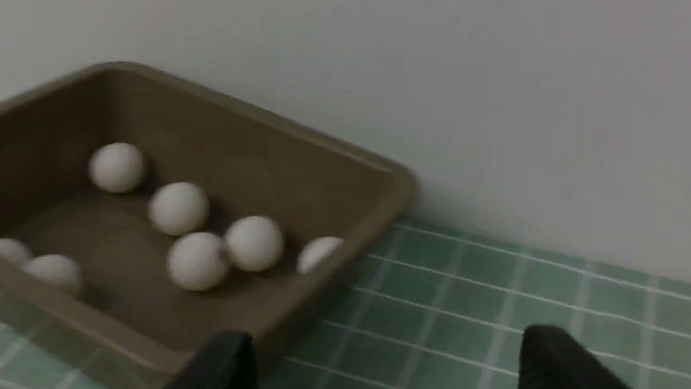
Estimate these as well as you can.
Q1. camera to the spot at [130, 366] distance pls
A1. About 414mm

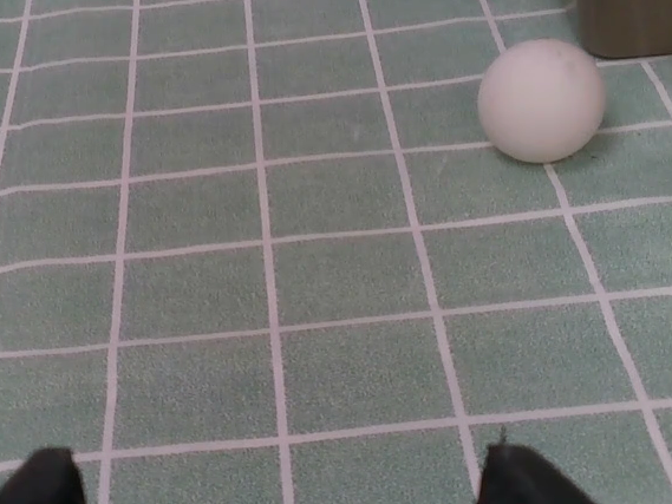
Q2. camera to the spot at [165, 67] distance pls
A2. About 411mm

